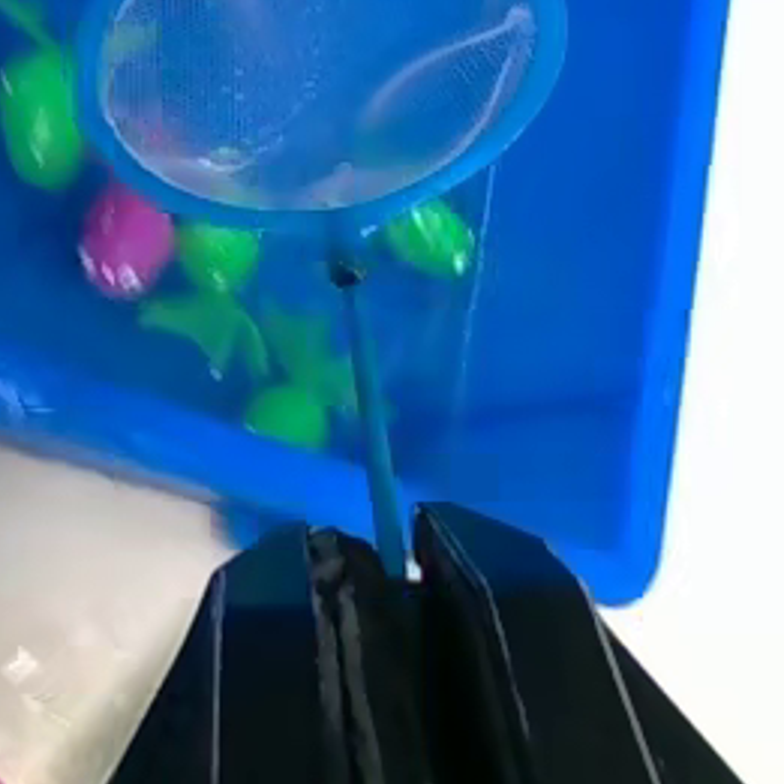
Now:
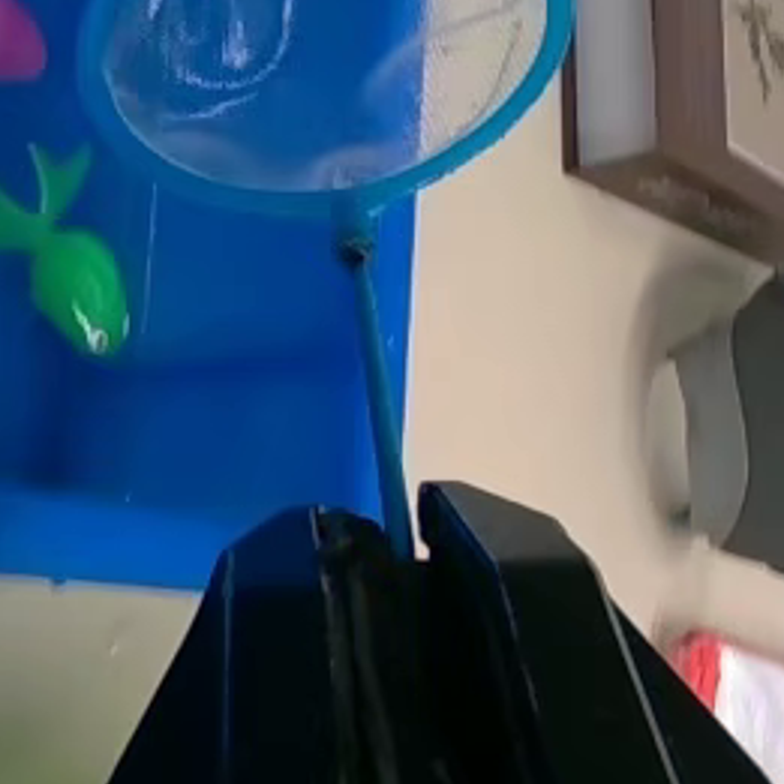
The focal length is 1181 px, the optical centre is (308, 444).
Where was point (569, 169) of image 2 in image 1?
out of view
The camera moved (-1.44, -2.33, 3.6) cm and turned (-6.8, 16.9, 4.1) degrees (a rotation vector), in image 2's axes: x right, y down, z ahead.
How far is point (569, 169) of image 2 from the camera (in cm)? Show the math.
Same point in image 1: out of view, so can't triangulate
Estimated depth ~ 43.5 cm
